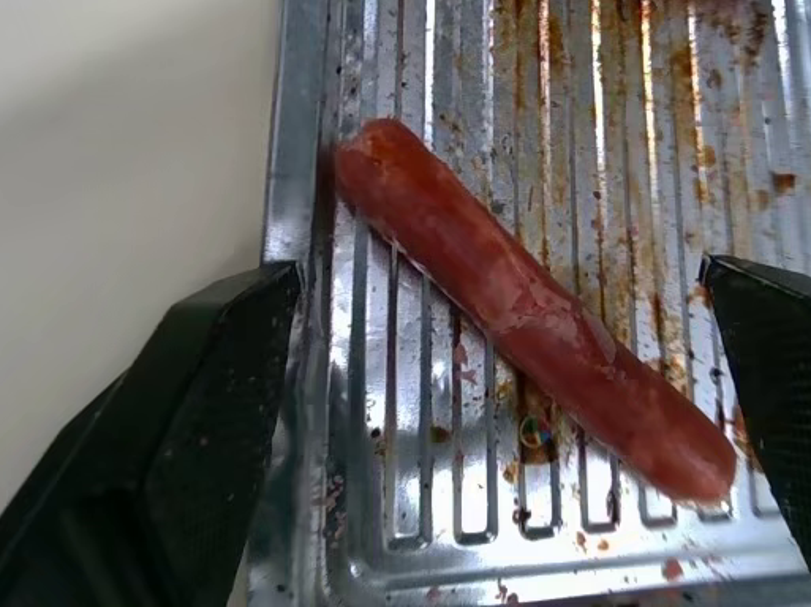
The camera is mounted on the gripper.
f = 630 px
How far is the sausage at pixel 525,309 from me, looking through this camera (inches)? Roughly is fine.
5 inches.
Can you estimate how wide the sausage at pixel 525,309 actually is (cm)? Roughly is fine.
2 centimetres.
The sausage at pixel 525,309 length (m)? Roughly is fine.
0.10 metres.
